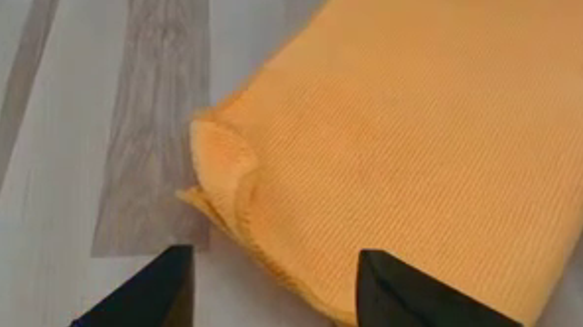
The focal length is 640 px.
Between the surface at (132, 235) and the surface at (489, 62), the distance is 18.0 centimeters.
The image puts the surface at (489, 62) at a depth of 30.7 centimeters.
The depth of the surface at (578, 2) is 32.9 centimeters.
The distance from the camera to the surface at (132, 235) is 24.9 centimeters.
